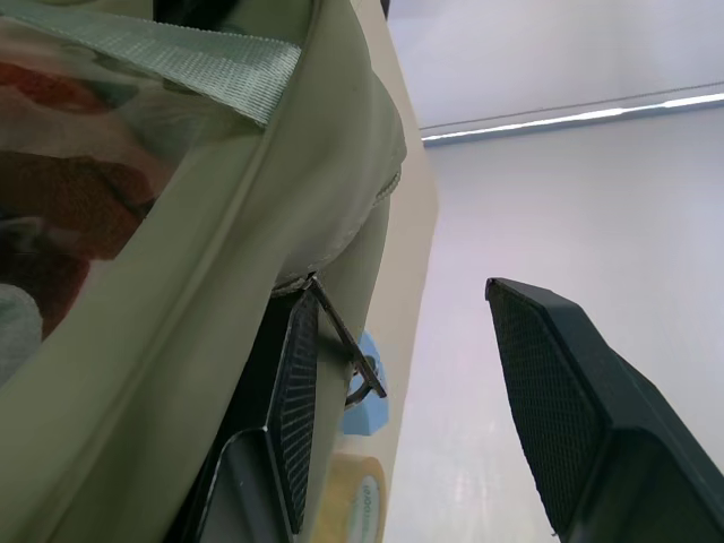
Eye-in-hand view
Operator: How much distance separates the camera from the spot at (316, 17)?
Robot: 0.083 m
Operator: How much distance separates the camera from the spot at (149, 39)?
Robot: 0.083 m
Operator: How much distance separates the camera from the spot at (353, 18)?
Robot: 0.091 m
